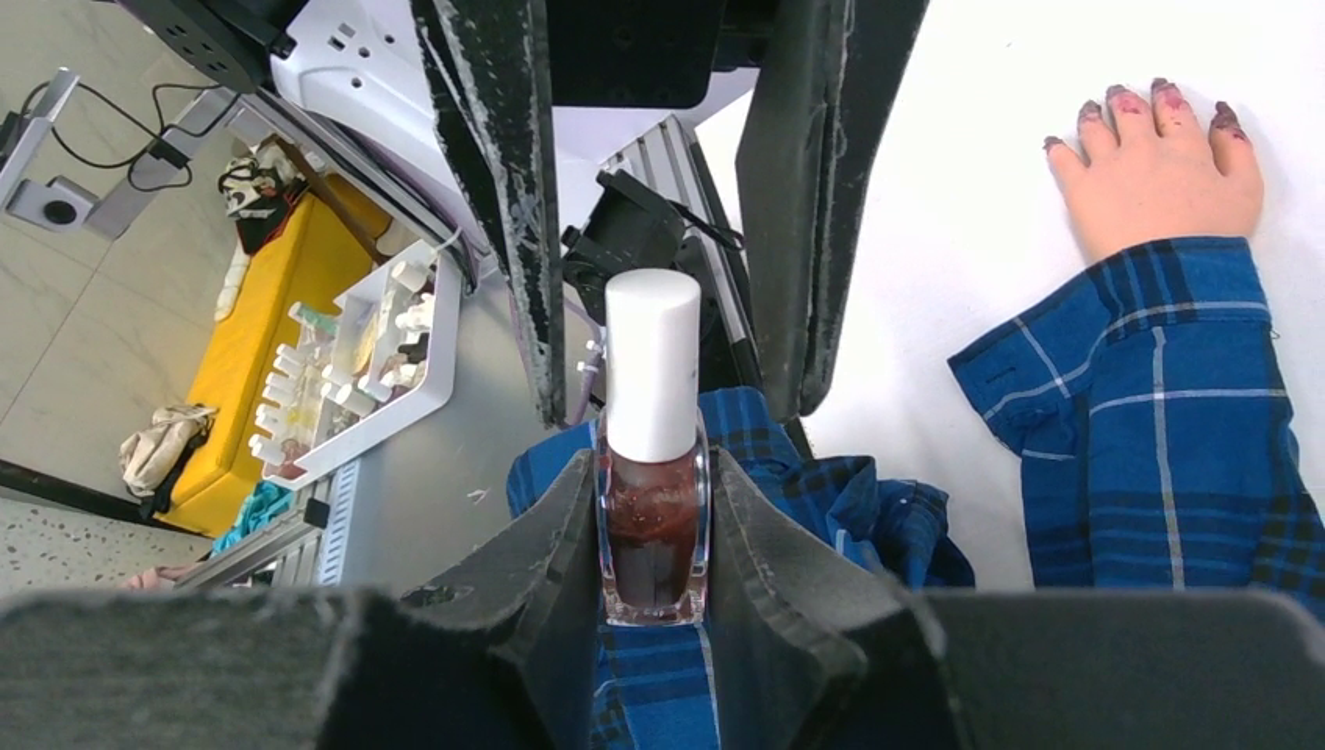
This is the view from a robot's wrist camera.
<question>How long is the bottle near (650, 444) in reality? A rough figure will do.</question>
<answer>Looks like 0.07 m.</answer>
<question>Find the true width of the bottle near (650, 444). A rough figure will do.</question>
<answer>0.02 m wide.</answer>
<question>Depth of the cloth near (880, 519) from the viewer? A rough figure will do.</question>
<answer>Somewhere near 0.29 m.</answer>
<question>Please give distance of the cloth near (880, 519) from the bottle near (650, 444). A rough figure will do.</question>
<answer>It comes to 0.20 m.</answer>
